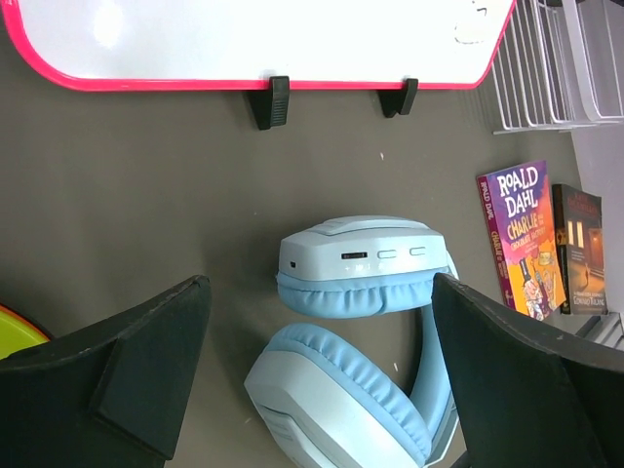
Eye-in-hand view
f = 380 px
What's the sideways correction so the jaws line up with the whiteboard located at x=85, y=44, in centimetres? Roughly 10.5 centimetres left.
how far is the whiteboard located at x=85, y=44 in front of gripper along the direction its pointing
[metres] Roughly 0.091 metres ahead of the tips.
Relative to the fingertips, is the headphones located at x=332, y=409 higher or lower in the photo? In the photo, the headphones located at x=332, y=409 appears lower than the fingertips.
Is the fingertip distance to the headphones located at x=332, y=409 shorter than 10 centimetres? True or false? true
